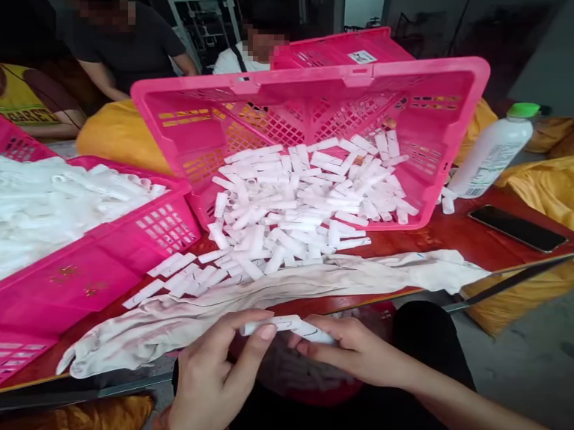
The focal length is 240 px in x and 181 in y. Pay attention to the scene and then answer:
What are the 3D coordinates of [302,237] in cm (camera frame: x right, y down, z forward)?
(3.1, 5.8, 44.4)

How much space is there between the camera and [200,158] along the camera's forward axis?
0.502m

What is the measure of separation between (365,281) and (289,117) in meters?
0.461

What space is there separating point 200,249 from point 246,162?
285 millimetres

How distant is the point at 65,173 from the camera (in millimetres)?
422

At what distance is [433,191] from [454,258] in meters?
0.166

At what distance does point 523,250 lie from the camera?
41.1cm

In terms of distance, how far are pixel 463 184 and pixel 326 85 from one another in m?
0.417

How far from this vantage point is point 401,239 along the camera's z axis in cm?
46.0

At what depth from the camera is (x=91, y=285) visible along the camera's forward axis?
0.422 metres

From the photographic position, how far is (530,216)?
0.462 metres

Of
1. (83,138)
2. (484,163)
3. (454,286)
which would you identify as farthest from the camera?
(83,138)

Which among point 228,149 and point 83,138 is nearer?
point 228,149

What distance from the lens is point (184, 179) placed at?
17.70 inches

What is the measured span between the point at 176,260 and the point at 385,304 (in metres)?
0.558

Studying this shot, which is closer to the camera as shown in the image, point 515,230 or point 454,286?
point 454,286

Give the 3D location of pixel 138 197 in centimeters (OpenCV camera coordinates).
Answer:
(-24.7, -3.7, 42.2)

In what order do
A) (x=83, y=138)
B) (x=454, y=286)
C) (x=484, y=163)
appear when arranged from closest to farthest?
1. (x=454, y=286)
2. (x=484, y=163)
3. (x=83, y=138)

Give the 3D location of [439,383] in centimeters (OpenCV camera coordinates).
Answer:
(15.0, 22.0, 20.1)

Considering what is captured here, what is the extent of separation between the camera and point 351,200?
507 millimetres

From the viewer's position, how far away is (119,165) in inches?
20.34

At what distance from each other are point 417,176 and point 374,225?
0.153 m
